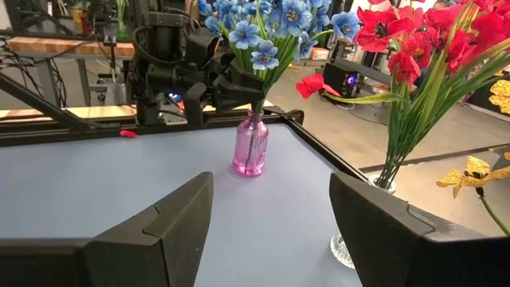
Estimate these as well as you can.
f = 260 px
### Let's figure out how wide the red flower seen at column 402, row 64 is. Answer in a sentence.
The red flower seen at column 402, row 64 measures 1.7 centimeters across.

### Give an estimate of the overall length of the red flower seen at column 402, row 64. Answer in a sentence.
The estimated length of the red flower seen at column 402, row 64 is 2.5 centimeters.

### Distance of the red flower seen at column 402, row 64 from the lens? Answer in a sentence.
As far as I can tell, the red flower seen at column 402, row 64 is 19.2 centimeters from the camera.

